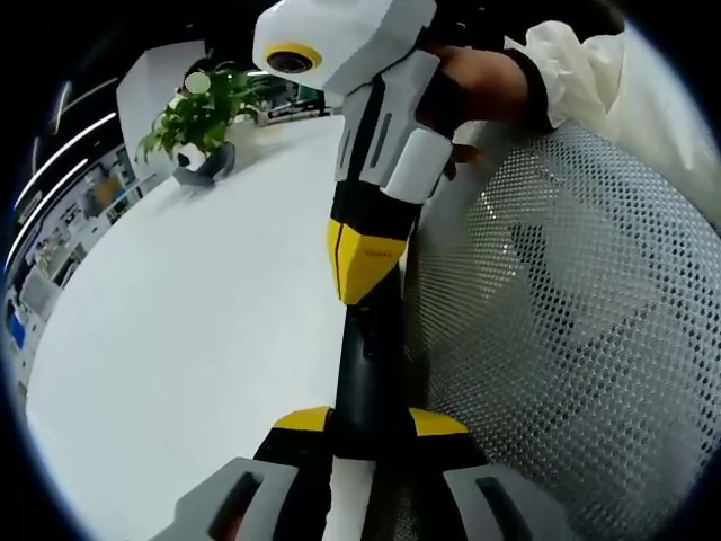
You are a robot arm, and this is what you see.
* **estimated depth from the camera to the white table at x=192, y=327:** 166 mm.
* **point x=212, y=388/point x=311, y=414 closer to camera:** Point x=311, y=414.
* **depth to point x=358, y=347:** 123 mm.
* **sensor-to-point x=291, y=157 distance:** 482 mm.
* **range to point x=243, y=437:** 110 mm.
